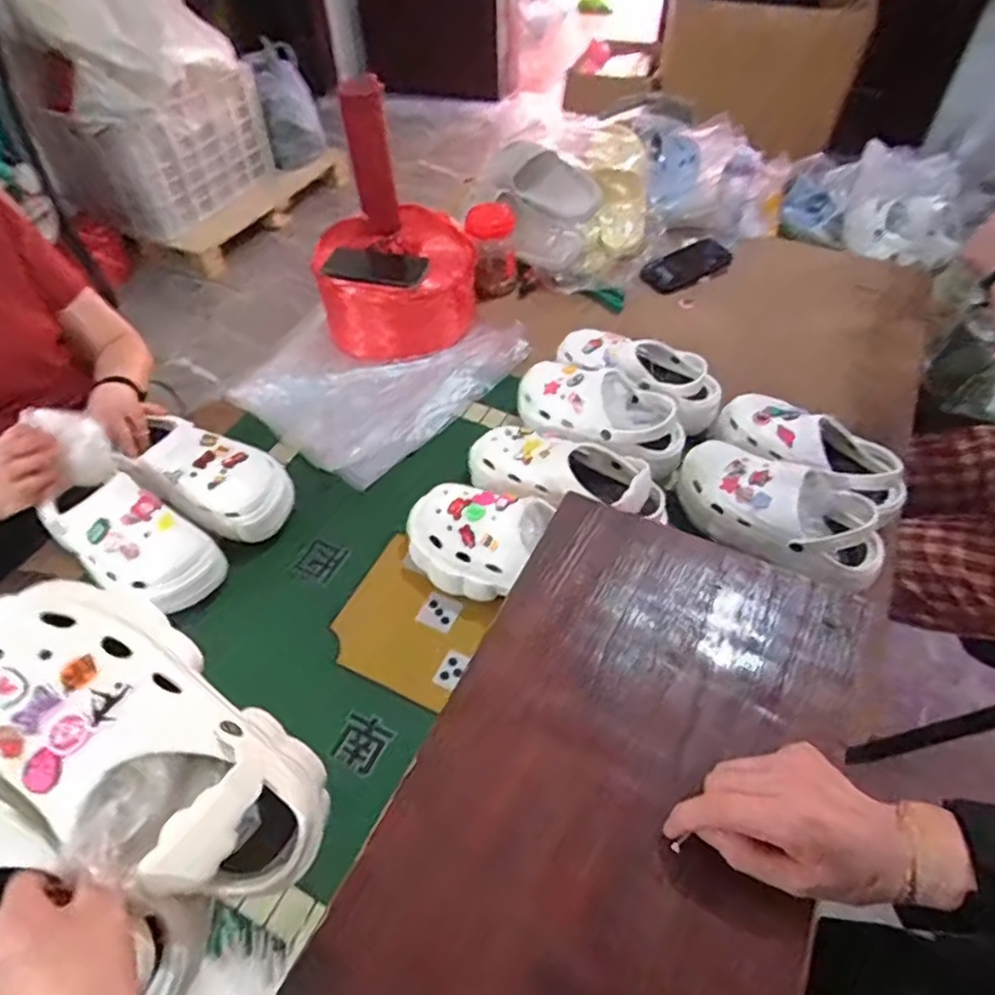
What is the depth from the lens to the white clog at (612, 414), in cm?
91.6
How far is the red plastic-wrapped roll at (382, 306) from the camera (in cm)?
111.1
